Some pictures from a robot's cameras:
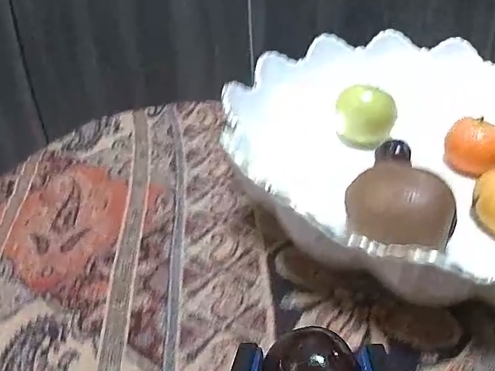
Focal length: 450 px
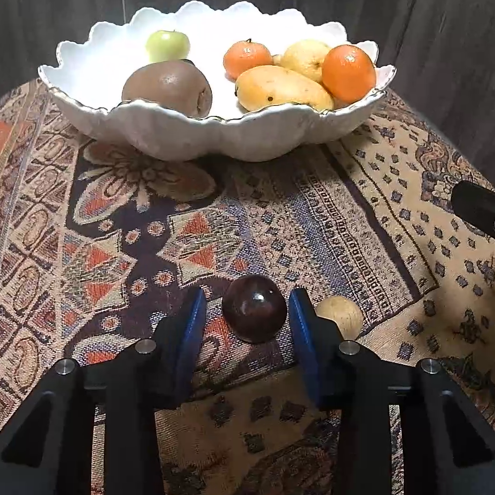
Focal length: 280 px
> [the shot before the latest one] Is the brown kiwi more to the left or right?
right
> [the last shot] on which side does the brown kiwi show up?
left
